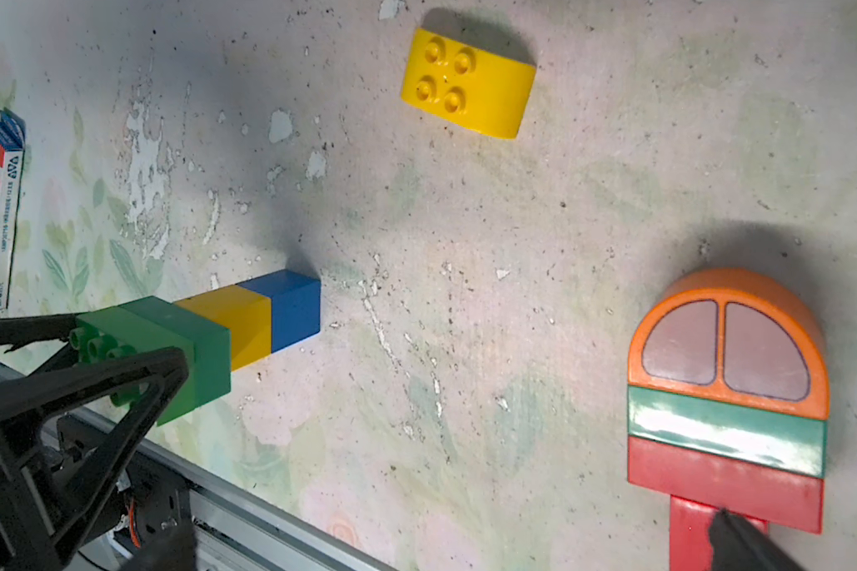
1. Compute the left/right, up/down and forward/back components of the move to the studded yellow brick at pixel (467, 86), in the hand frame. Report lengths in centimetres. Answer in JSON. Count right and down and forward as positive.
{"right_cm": 1.1, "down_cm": -2.8, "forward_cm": 18.0}
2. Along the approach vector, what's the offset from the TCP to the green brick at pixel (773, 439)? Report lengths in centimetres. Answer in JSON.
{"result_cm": 7.4}
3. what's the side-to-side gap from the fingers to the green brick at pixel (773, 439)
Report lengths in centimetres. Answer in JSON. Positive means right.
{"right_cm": 10.8}
